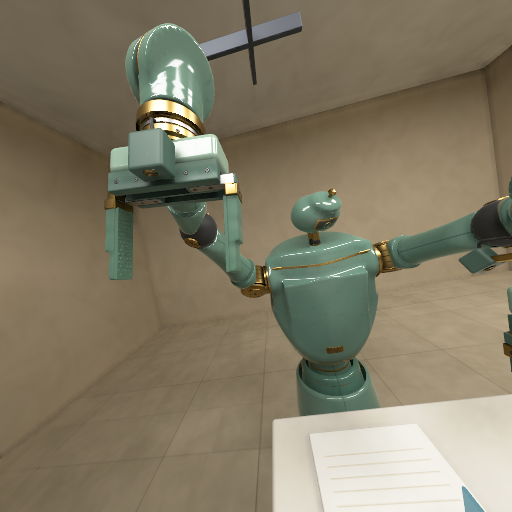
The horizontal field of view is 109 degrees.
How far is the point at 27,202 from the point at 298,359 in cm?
304.6

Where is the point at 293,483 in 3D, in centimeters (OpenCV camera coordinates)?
(6.0, 36.7, 29.2)

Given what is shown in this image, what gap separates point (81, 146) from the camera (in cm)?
244.6

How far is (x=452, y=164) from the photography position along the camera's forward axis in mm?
2721

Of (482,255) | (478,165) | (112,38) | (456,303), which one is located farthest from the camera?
(478,165)

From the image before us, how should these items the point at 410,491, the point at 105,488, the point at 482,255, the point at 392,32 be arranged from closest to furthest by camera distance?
the point at 482,255, the point at 410,491, the point at 105,488, the point at 392,32

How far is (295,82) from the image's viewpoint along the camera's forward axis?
218.8 centimetres

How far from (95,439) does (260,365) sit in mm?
1327

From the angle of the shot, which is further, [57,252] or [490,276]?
[490,276]

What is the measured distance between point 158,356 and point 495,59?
236.71 inches

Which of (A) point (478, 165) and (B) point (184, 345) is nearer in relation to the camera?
(B) point (184, 345)

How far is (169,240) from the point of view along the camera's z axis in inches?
125.69

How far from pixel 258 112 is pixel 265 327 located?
9.941ft

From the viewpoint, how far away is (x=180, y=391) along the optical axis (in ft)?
5.381

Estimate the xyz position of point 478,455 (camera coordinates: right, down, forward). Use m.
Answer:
(0.345, 0.309, 0.281)

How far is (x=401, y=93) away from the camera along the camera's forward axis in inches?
106.52

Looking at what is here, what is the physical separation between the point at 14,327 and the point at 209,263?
209.6 cm

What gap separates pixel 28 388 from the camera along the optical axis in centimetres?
153.6

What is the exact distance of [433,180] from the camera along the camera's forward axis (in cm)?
276.0

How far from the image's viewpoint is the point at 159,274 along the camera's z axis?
3258 mm

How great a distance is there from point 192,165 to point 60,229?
280.1cm

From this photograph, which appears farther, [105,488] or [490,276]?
[490,276]

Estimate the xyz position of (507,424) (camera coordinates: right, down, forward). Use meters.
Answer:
(0.432, 0.289, 0.311)
